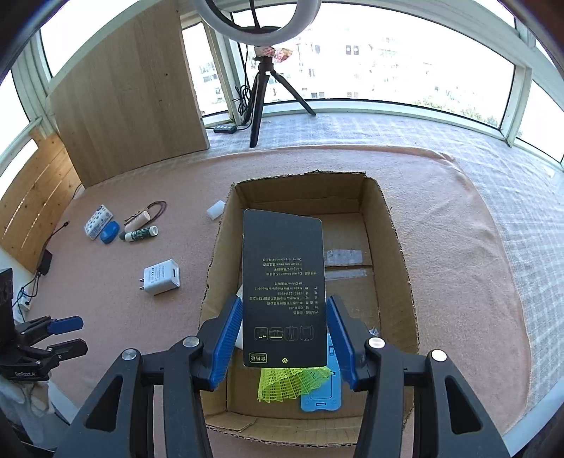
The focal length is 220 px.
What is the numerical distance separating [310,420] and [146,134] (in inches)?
24.30

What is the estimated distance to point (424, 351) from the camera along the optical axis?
172mm

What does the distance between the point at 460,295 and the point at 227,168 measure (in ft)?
1.381

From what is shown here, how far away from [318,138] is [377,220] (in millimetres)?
262

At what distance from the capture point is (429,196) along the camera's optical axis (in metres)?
0.280

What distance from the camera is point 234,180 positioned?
0.355 metres

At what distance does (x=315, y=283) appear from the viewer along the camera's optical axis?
4.78 inches

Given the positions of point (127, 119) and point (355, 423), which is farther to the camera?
point (127, 119)

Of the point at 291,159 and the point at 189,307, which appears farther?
the point at 291,159

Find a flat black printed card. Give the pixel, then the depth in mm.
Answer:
(283,296), 117 mm

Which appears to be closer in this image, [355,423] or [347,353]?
[347,353]

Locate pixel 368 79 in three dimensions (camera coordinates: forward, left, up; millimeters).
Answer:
(408, -221, 428)

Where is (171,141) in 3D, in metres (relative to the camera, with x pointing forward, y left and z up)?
(0.423, 0.264, 0.245)

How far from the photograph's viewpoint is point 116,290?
26.7cm

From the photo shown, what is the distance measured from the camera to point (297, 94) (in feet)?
1.319

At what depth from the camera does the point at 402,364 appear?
60 mm

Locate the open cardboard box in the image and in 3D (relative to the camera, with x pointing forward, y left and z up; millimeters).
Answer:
(395,247), at (179, -102, -2)

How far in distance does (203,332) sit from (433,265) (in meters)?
0.260

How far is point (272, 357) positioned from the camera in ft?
0.363
